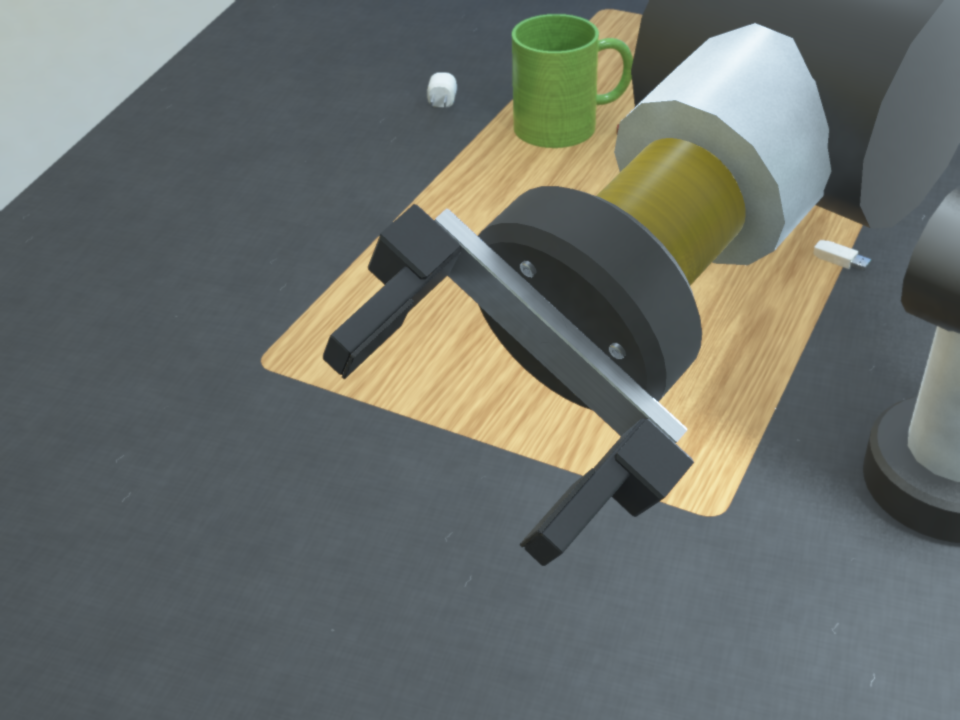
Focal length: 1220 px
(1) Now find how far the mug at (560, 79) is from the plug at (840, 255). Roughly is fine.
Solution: 30cm
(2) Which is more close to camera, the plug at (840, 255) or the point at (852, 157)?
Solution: the point at (852, 157)
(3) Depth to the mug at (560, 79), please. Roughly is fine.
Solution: 110cm
